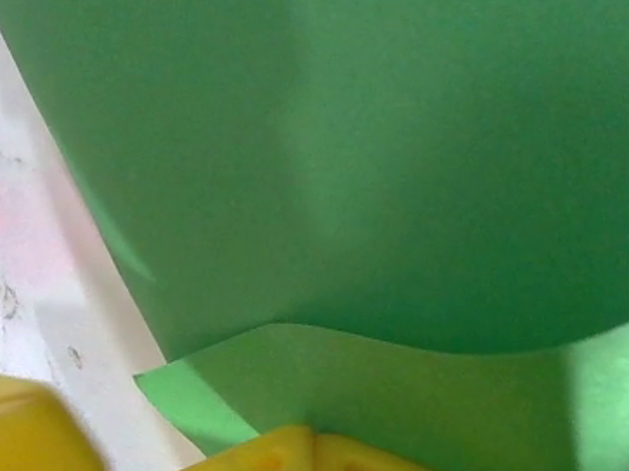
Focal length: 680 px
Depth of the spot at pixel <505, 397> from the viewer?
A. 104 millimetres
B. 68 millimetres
B
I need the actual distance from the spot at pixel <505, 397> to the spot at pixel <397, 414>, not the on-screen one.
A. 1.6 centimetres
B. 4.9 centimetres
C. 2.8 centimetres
A
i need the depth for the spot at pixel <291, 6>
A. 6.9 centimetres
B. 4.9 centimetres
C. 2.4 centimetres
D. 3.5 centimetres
A
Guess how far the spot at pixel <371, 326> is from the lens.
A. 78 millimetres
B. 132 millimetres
A
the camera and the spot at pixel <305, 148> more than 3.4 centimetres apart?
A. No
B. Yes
B
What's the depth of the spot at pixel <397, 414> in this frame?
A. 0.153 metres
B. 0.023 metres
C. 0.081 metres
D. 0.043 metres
C
